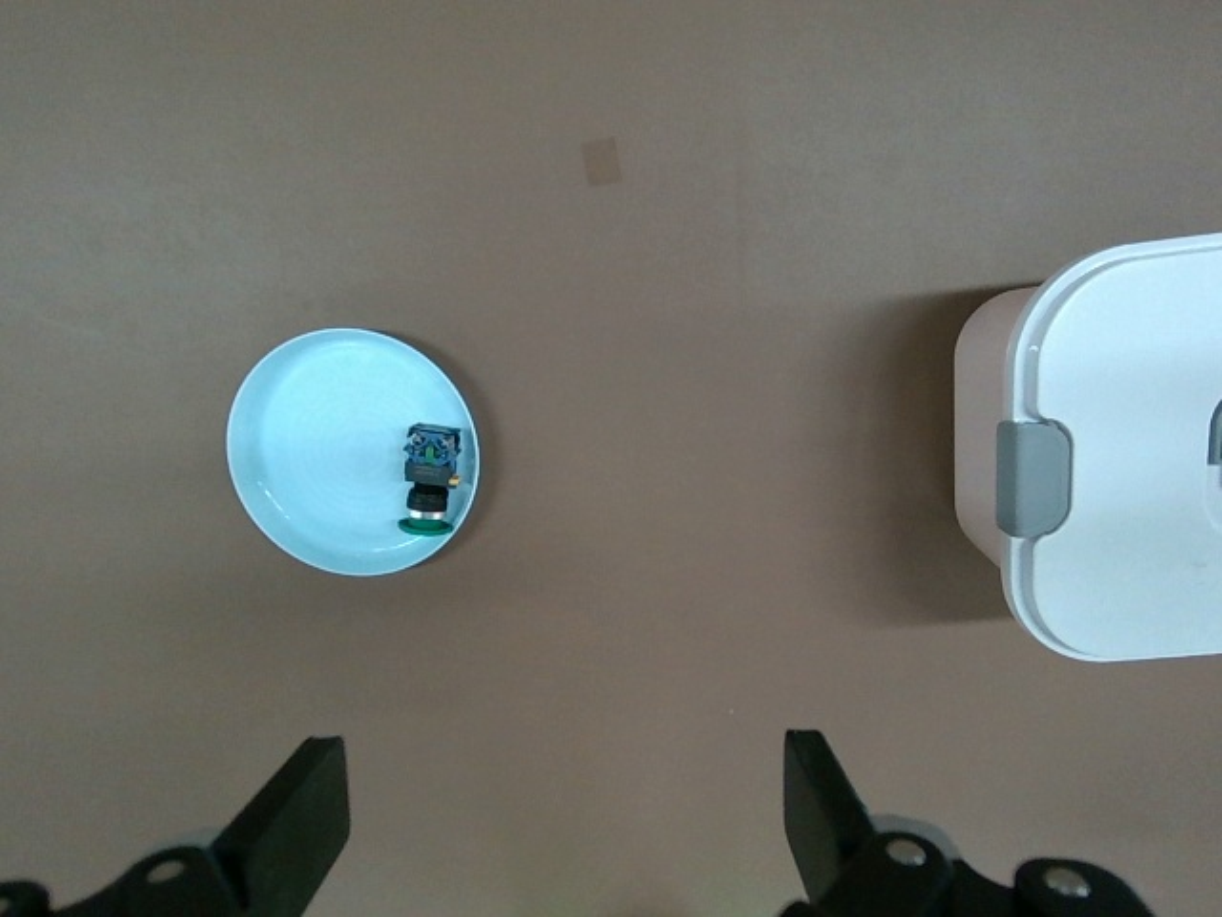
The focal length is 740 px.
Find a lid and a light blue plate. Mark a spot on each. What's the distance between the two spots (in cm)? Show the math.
Lid: pixel (1110, 495), depth ≈ 40.0 cm
Light blue plate: pixel (325, 411), depth ≈ 54.7 cm
Gap across the image ≈ 48.9 cm
Depth gap = 54.7 - 40.0 = 14.7 cm
Total distance = sqrt(gap across the image^2 + depth gap^2) = sqrt(48.9^2 + 14.7^2) = 51.1 cm
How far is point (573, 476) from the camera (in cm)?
55.8
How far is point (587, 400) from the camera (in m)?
0.546
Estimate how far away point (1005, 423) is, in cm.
40.4
